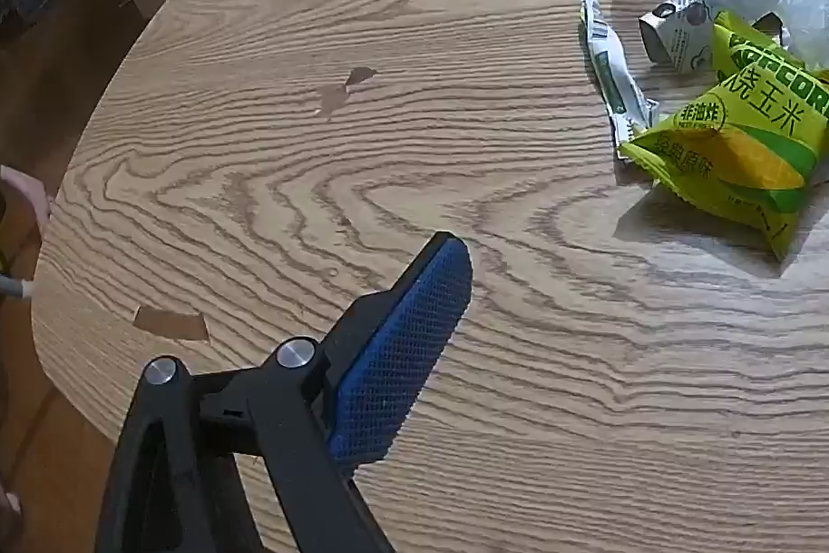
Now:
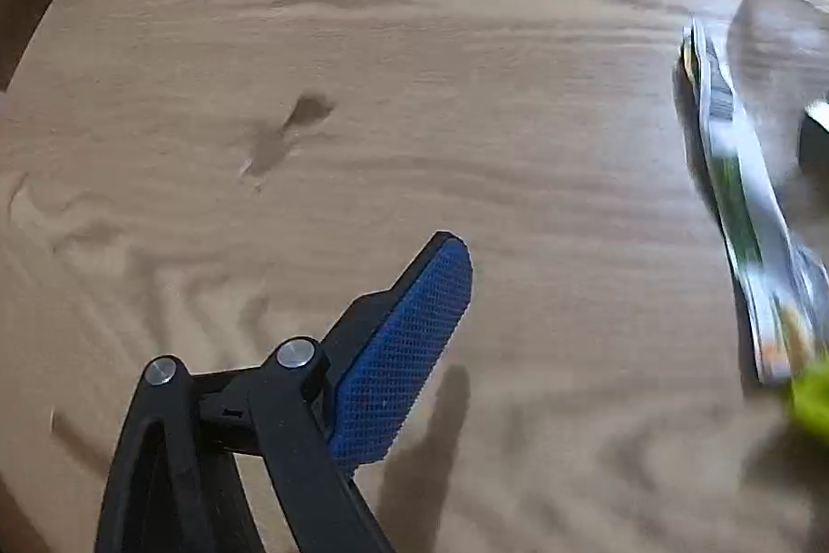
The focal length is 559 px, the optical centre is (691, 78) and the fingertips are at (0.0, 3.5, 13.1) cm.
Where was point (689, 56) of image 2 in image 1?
[583, 10]
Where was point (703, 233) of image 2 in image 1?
[593, 99]
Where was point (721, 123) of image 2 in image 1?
[599, 39]
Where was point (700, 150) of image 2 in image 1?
[592, 59]
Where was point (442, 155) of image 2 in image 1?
[445, 83]
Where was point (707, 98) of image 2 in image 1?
[591, 28]
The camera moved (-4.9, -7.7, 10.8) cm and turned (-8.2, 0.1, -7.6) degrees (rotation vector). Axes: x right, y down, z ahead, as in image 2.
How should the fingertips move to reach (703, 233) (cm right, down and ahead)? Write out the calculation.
Same point in image 1: (593, 99)
Lens distortion: small
Corrected for the turn = (593, 99) rotated by (8.2, -0.1, 7.6) degrees = (595, 6)
Parallax in y = 6 - 233 = -227 px
Pixels from centre = 6 - 78 = -72 px
Depth = (focal length × move down - pixels from centre × move ahead) / parallax = (559 × (-7.7) - (-72) × 10.8) / (-227) = (-4304.3 - (-777.6)) / (-227) = -3526.7 / (-227) = 15.5 cm
Right of the camera = (x - centre x) × depth / focal length = (703 - 691) × 15.5 / 559 = 0.3 cm
Down from the camera = (y - centre y) × depth / focal length = (233 - 78) × 15.5 / 559 = 4.3 cm
From the fingertips = (right, down, depth) - fingertips = (0.3, 4.3, 15.5) - (0.0, 3.5, 13.1) = (0.3, 0.8, 2.4) cm
If I closed now, would that point be between the fingertips? no
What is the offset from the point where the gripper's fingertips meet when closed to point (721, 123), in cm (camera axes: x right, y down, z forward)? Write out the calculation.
Same point in image 1: (599, 39)
Lens distortion: small
Corrected for the turn = (599, 39) rotated by (8.2, -0.1, 7.6) degrees = (607, -55)
Parallax in y = -55 - 123 = -178 px
Pixels from centre = -55 - 78 = -133 px
Depth = (focal length × move down - pixels from centre × move ahead) / parallax = (559 × (-7.7) - (-133) × 10.8) / (-178) = (-4304.3 - (-1436.4)) / (-178) = -2867.9 / (-178) = 16.1 cm
Right of the camera = (x - centre x) × depth / focal length = (721 - 691) × 16.1 / 559 = 0.9 cm
Down from the camera = (y - centre y) × depth / focal length = (123 - 78) × 16.1 / 559 = 1.3 cm
From the fingertips = (right, down, depth) - fingertips = (0.9, 1.3, 16.1) - (0.0, 3.5, 13.1) = (0.9, -2.2, 3.0) cm
If I closed now, would that point be between the fingertips? no
